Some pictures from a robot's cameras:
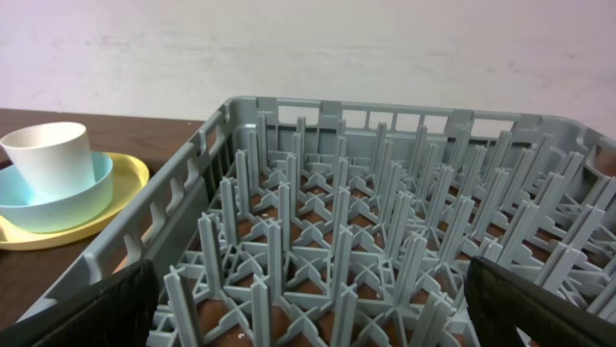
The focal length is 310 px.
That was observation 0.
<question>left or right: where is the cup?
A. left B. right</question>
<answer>A</answer>
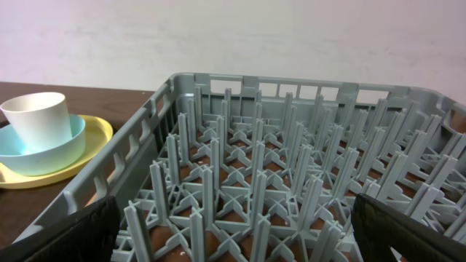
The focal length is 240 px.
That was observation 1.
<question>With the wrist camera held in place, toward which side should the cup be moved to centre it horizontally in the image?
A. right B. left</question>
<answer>A</answer>
